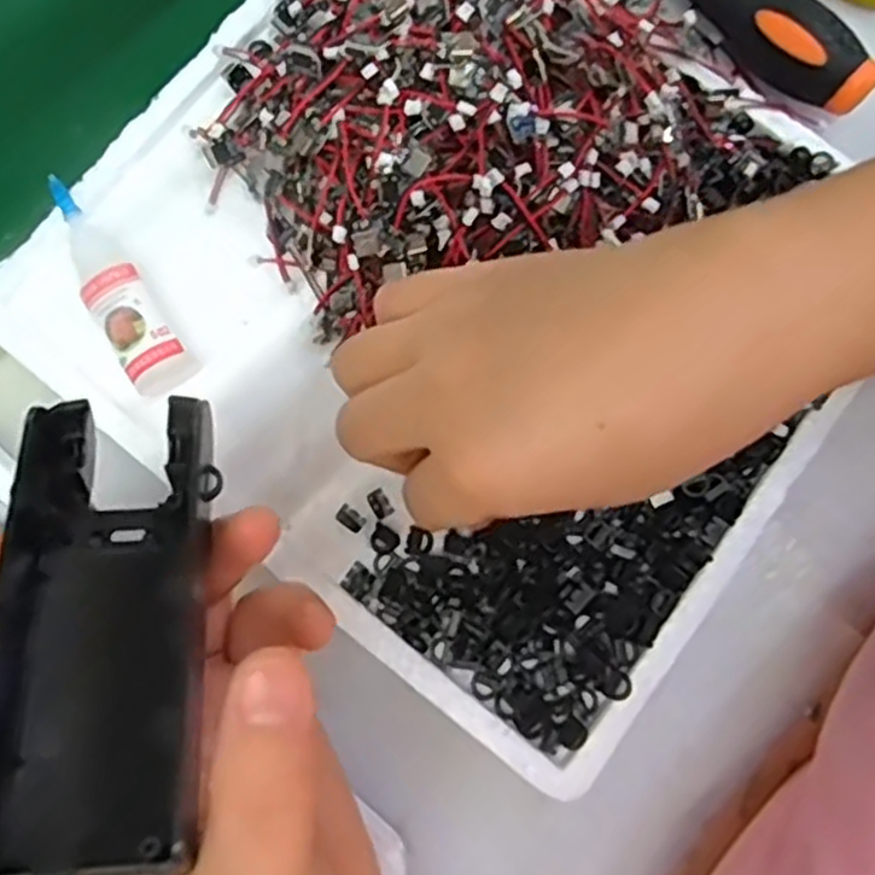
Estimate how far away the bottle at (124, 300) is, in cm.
30.2
